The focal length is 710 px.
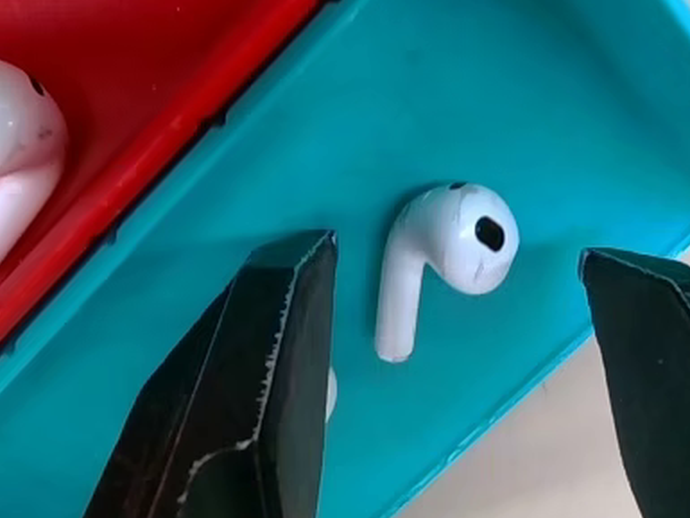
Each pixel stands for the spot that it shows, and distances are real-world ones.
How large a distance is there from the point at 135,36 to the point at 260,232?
0.106ft

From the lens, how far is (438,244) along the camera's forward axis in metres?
0.10

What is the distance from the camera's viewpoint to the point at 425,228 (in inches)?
3.97

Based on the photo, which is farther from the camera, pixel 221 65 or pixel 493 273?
pixel 493 273

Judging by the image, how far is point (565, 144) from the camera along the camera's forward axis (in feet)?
0.35

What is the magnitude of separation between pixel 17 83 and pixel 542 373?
8.9 cm

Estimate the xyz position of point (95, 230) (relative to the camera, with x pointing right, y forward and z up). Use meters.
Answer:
(-0.025, 0.075, 0.003)

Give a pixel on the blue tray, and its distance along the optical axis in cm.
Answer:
(567, 60), 10.0 cm

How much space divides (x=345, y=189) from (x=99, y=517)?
5.8 centimetres

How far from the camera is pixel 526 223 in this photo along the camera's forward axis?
112mm

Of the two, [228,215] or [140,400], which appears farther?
[228,215]

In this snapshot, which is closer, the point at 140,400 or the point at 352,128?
the point at 140,400

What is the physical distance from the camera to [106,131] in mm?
102

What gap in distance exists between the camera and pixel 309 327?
83 millimetres

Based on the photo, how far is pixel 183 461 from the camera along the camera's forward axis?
0.204 ft

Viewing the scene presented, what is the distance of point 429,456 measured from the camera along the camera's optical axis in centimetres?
12.3

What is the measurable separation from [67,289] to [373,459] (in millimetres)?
65

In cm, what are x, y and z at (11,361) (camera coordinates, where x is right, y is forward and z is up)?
(-3.5, 7.9, -1.1)
